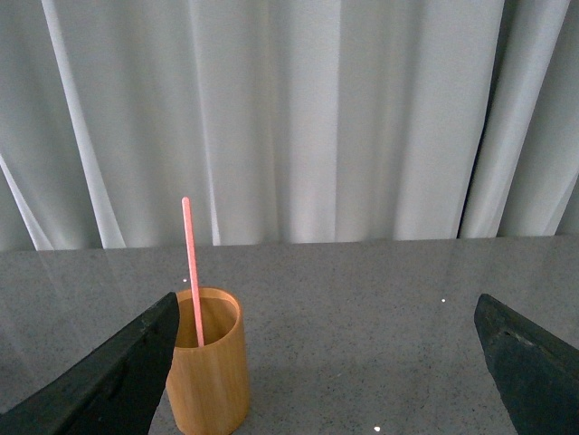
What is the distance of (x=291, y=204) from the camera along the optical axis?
646mm

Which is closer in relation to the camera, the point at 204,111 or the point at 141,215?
the point at 204,111

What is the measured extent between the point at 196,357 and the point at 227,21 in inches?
16.56

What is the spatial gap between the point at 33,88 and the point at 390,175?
0.58 m

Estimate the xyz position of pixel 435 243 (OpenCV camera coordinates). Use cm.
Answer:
(26.6, 3.8, 65.5)

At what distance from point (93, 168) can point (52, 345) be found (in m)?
0.27

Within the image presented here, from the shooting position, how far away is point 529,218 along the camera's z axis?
0.65 meters

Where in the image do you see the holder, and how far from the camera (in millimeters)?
[209, 362], 300 millimeters

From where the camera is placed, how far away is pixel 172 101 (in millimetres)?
572

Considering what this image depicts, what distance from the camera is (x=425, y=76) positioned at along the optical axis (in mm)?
528

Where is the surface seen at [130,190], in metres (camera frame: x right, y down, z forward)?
(-0.267, -0.053, 0.602)

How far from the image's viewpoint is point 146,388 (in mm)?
81

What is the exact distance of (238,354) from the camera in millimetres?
324

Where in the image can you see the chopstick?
(191, 268)

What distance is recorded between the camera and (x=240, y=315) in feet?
1.06

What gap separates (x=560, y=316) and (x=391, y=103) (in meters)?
0.39

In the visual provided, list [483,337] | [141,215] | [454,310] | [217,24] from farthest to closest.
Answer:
[141,215] → [454,310] → [217,24] → [483,337]

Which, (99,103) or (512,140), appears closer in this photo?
(99,103)

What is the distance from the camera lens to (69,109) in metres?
0.51
